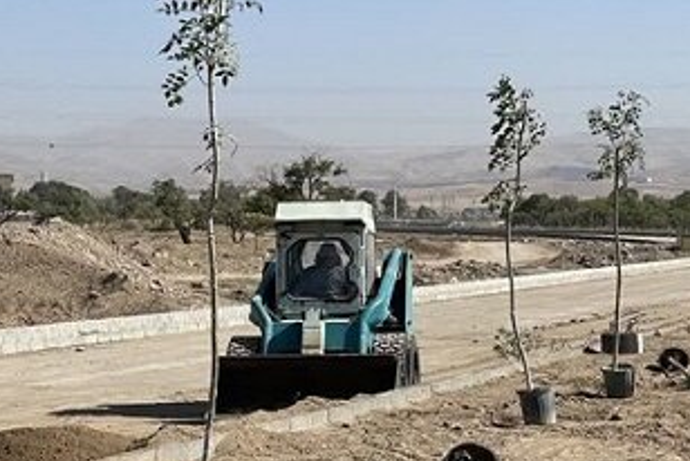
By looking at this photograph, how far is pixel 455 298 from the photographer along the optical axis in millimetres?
43622

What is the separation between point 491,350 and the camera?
90.8 ft

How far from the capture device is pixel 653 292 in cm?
4799

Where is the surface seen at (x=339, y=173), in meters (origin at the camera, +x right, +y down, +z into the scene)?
(-0.21, -2.18, 70.58)

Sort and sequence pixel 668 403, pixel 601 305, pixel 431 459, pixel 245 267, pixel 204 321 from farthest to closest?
pixel 245 267
pixel 601 305
pixel 204 321
pixel 668 403
pixel 431 459

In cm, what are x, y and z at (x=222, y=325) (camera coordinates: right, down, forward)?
(-217, 170, 3285)

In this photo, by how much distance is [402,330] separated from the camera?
65.0 feet

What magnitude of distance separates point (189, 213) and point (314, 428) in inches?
2132

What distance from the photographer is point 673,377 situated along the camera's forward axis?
21.1 m

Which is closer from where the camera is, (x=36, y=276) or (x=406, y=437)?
(x=406, y=437)

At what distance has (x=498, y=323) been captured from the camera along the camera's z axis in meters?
34.9

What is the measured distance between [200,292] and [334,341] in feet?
75.1

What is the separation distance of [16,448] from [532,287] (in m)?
35.1

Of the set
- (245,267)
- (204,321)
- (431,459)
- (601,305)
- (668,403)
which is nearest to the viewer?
(431,459)

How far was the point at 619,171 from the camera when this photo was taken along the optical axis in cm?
2319

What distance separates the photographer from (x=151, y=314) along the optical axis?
32.3 m

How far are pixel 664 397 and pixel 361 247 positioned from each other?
3.47 meters

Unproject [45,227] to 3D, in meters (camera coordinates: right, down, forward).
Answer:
(-6.88, -0.08, 42.53)

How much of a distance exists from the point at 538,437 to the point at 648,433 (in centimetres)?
98

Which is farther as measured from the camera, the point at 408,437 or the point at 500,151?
the point at 500,151

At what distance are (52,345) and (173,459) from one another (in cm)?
1447

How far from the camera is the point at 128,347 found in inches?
1115

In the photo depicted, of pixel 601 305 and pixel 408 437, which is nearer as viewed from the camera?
pixel 408 437
